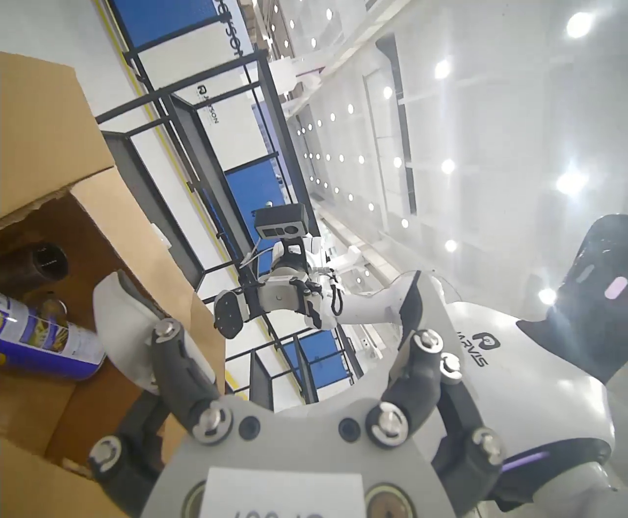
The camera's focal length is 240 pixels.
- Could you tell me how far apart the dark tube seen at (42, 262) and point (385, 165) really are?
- 21.8 ft
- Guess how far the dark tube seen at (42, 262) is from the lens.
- 0.9 ft
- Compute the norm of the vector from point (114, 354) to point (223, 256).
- 11.1 ft
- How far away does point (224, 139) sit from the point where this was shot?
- 8.6 ft
